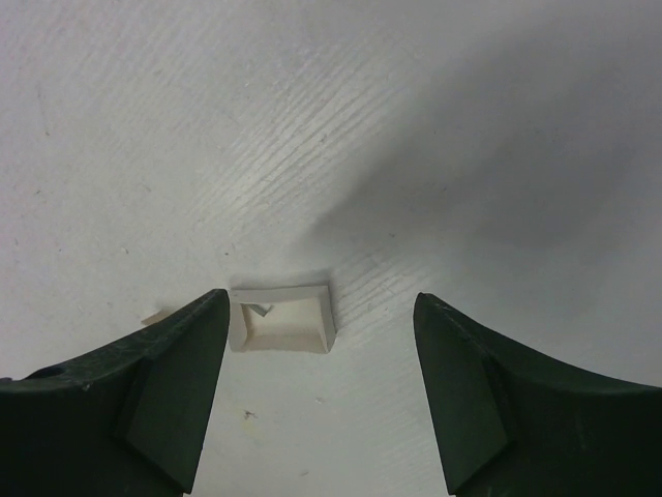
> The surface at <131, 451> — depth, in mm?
75 mm, roughly.
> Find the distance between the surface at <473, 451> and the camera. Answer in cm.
Maybe 9.0 cm.
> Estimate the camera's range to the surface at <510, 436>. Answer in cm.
It's 7.2 cm away.
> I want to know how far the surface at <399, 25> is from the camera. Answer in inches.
6.1 in.
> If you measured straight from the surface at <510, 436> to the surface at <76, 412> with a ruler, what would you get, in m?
Around 0.071 m, point to point.
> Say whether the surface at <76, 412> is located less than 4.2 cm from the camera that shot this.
No
